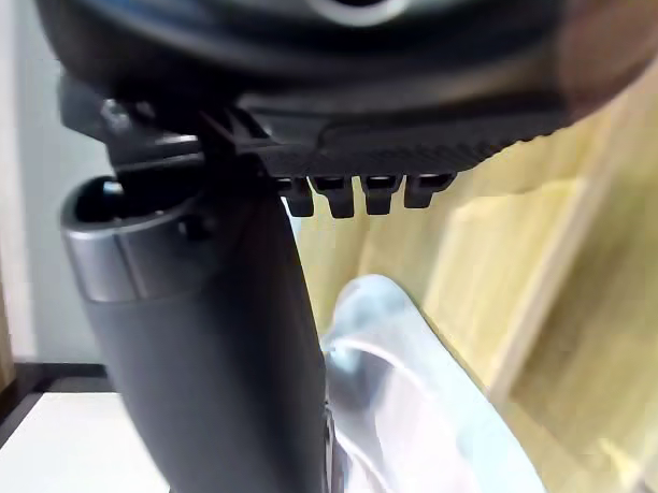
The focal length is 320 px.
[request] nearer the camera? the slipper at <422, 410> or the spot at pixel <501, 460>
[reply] spot at pixel <501, 460>
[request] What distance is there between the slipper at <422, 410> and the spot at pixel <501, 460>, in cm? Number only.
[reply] 3.5
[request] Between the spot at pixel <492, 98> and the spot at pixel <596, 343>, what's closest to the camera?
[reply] spot at pixel <492, 98>
